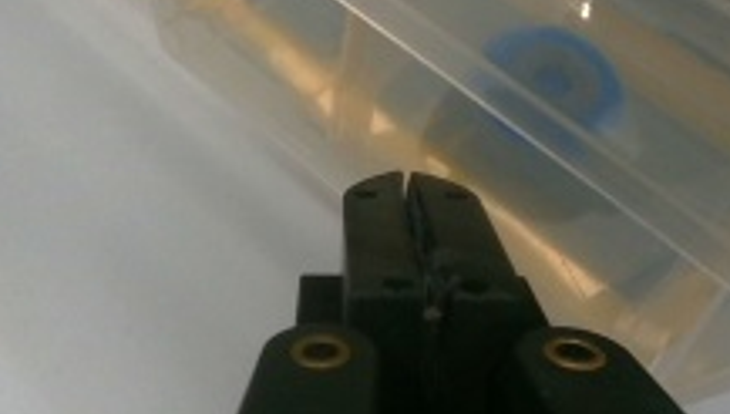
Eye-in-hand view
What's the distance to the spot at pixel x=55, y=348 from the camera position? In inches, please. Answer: 9.2 inches
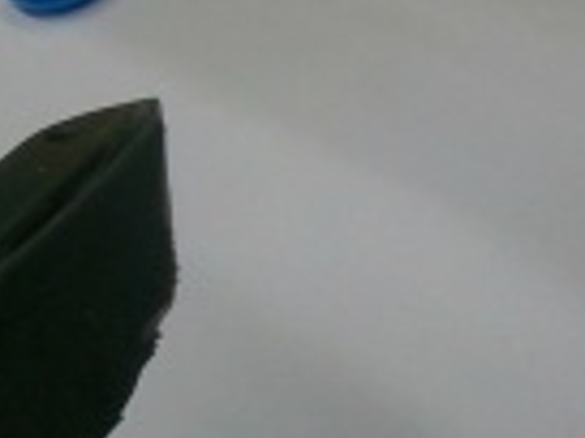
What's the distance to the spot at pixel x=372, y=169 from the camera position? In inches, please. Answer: 8.6 inches
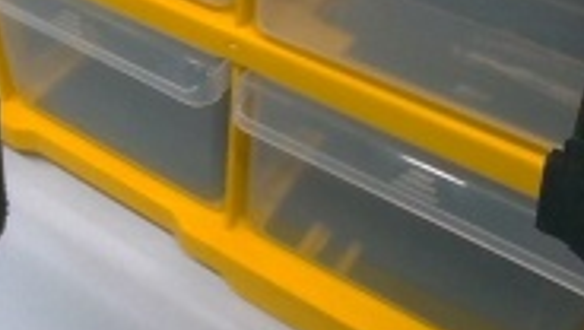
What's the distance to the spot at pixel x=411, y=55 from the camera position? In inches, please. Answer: 6.8 inches
